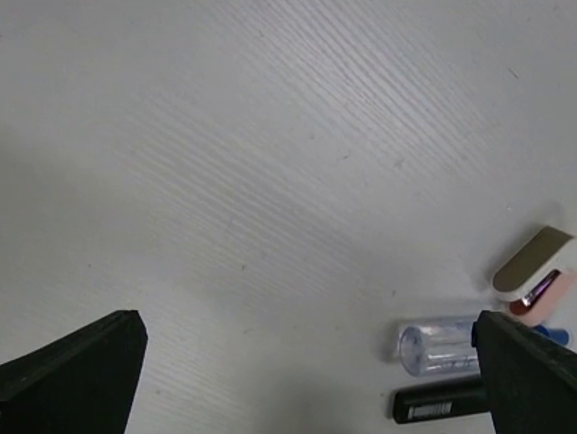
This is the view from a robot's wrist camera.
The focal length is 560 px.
<question>The surface at <448, 335> is how far from the camera? Give it in m.</question>
<answer>0.335</answer>
<question>What depth does the camera see the surface at <518, 172> at? Give it in m.</question>
<answer>0.343</answer>
<question>Depth-wise, which is further back, the surface at <481, 420> or the surface at <337, 232>?</question>
<answer>surface at <481, 420></answer>
<question>Give the depth of the surface at <148, 401> relative to the camera. Give it in m.</question>
<answer>0.305</answer>
<question>how far is it the surface at <448, 180> to the surface at <148, 401>
Give it in m.</question>
<answer>0.213</answer>
<question>If you stretched a string from the surface at <337, 232> straight to the surface at <448, 335>, how long would it be? Give it in m.</question>
<answer>0.099</answer>
